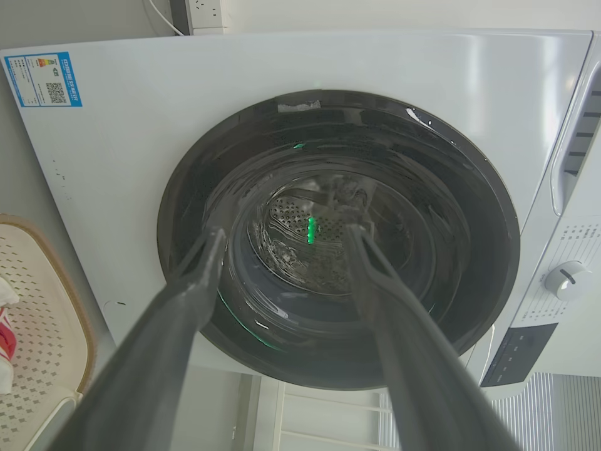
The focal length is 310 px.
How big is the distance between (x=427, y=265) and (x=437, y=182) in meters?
0.139

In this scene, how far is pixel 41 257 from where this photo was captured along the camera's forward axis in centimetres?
37.3

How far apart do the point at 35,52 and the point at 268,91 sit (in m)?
0.343

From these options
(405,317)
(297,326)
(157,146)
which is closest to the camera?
(405,317)

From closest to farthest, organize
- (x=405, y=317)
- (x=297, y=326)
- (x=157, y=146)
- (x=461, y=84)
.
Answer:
(x=405, y=317) → (x=461, y=84) → (x=157, y=146) → (x=297, y=326)

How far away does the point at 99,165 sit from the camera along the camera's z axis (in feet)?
1.513

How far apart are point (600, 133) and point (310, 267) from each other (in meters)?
0.419

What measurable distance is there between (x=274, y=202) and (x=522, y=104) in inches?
13.22

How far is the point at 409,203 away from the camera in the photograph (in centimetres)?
41.3

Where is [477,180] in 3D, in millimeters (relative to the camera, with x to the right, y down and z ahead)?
(205, -53, 357)

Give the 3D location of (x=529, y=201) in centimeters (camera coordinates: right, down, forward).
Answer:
(29.6, -3.1, 39.8)

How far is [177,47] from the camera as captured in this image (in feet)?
1.191

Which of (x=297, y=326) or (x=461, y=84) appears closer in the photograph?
(x=461, y=84)

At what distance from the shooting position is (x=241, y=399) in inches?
59.66

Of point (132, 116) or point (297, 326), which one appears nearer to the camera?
point (132, 116)

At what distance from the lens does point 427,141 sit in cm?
34.3

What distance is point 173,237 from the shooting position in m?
0.459

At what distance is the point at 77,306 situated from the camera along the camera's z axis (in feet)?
1.362

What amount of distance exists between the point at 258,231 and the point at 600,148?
46.5cm

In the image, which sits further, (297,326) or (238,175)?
(297,326)

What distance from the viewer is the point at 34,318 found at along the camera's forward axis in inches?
16.82

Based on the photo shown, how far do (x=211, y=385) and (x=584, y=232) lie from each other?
127.0 cm

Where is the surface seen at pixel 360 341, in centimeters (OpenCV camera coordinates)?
(10.0, 19.4, 52.4)
